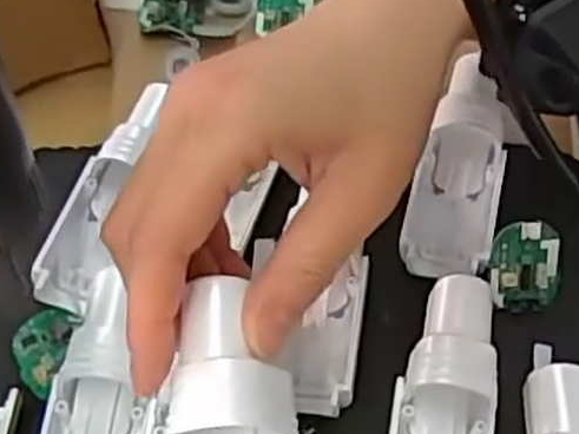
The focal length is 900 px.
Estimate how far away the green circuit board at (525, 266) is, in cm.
33.9
